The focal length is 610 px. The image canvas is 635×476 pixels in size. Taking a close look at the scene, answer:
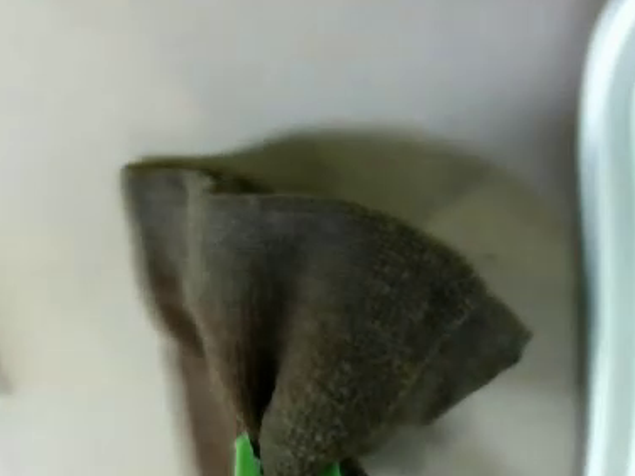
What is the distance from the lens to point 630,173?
14.6cm

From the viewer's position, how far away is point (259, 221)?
0.427 ft

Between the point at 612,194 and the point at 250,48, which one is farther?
the point at 250,48

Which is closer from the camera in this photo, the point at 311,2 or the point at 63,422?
the point at 311,2

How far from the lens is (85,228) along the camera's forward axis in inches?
9.07

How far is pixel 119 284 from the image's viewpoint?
23.5cm

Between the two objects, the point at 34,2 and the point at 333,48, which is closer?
the point at 333,48

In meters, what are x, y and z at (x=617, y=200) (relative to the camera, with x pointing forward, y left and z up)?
(0.137, -0.073, 0.010)

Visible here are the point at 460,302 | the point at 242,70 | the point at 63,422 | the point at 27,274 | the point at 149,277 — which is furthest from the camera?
the point at 63,422

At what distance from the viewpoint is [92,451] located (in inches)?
11.30

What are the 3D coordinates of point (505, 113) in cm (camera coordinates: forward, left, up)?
(16.1, -5.1, 3.4)

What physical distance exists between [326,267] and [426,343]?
0.026 meters

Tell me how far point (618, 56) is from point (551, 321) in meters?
0.084

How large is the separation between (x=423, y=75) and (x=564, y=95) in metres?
0.039

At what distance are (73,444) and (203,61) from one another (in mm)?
215

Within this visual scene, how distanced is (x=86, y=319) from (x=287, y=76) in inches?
5.56

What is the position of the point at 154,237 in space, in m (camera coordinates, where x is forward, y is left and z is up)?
(0.211, 0.057, 0.001)

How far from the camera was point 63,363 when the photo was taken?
26.8 cm

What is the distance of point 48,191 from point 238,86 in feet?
0.323

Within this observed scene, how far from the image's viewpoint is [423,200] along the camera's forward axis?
0.178m

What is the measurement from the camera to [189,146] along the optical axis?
0.654 ft

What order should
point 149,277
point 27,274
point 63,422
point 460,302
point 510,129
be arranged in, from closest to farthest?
point 460,302 < point 510,129 < point 149,277 < point 27,274 < point 63,422

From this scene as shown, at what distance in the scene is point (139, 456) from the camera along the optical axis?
0.896 ft
